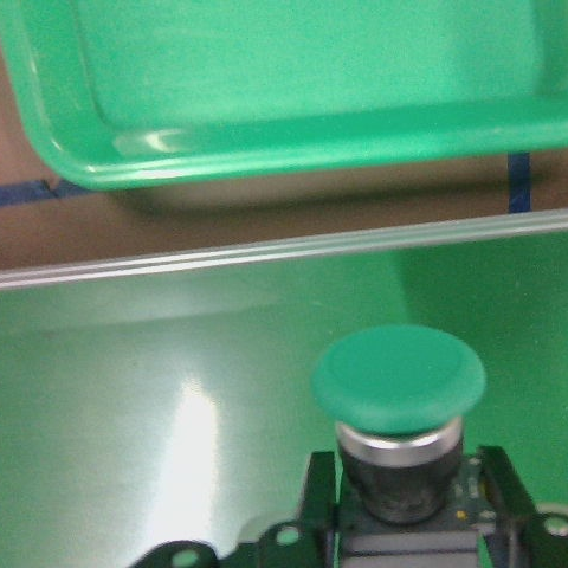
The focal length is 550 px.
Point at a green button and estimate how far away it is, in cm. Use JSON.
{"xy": [389, 379], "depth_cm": 12.8}
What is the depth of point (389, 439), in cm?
12.0
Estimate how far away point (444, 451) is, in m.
0.121
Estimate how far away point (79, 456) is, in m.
0.224
